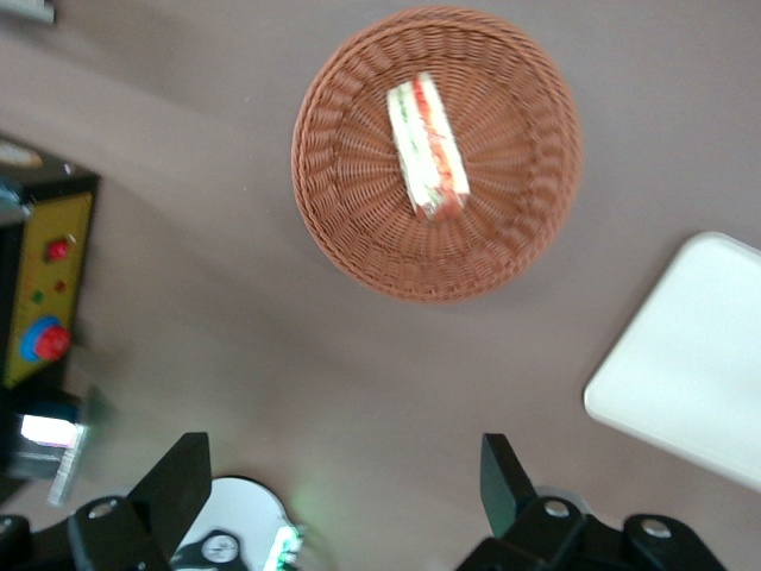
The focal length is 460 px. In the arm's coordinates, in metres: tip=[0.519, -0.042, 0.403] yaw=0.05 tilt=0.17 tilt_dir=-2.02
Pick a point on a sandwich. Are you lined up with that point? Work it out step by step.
Sandwich: pixel (428, 146)
Going straight down, the gripper lands at: (399, 230)
Error right in the picture: about 0.032 m
Error up in the picture: about 0.094 m
Picture right, in the arm's axes = (cos(yaw), sin(yaw)) = (cos(0.05), sin(0.05)) = (0.999, 0.050)
Picture up, in the arm's axes = (-sin(yaw), cos(yaw)) = (-0.050, 0.999)
Move = error right * picture right + error up * picture up = 0.032 * (0.999, 0.050) + 0.094 * (-0.050, 0.999) = (0.027, 0.096) m
Target = tip + move = (0.519, -0.042) + (0.027, 0.096) = (0.546, 0.054) m
Distance to move = sqrt(0.027^2 + 0.096^2) = 0.100 m
Lined up (within 0.02 m)? 0.100 >= 0.02, so no
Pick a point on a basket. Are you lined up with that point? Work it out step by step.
Basket: pixel (345, 201)
Going straight down, the gripper lands at: (399, 230)
Error right in the picture: about -0.061 m
Error up in the picture: about 0.033 m
Picture right, in the arm's axes = (cos(yaw), sin(yaw)) = (cos(0.05), sin(0.05)) = (0.999, 0.050)
Picture up, in the arm's axes = (-sin(yaw), cos(yaw)) = (-0.050, 0.999)
Move = error right * picture right + error up * picture up = -0.061 * (0.999, 0.050) + 0.033 * (-0.050, 0.999) = (-0.063, 0.030) m
Target = tip + move = (0.519, -0.042) + (-0.063, 0.030) = (0.456, -0.012) m
Distance to move = sqrt((-0.063)^2 + 0.030^2) = 0.070 m
Lined up (within 0.02 m)? 0.070 >= 0.02, so no
